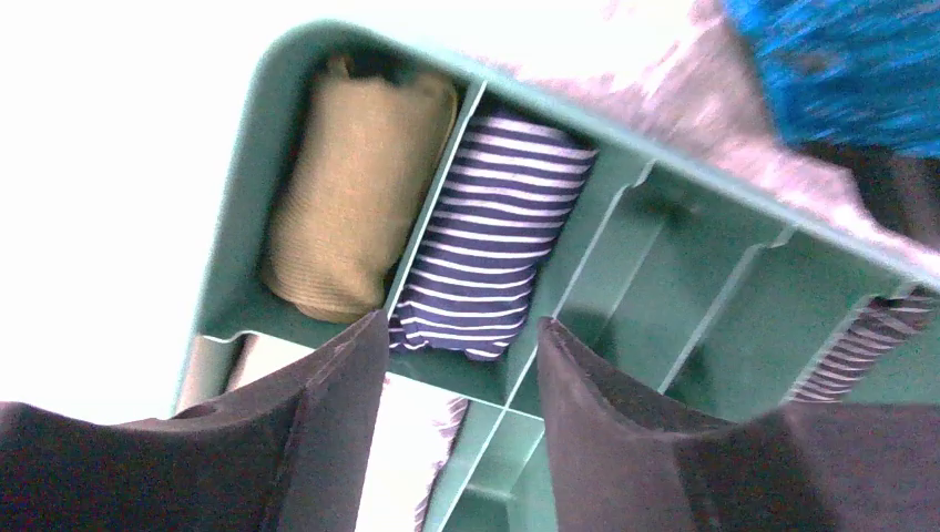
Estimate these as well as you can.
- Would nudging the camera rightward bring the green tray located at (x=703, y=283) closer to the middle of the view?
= yes
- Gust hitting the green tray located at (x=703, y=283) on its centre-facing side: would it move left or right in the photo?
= right
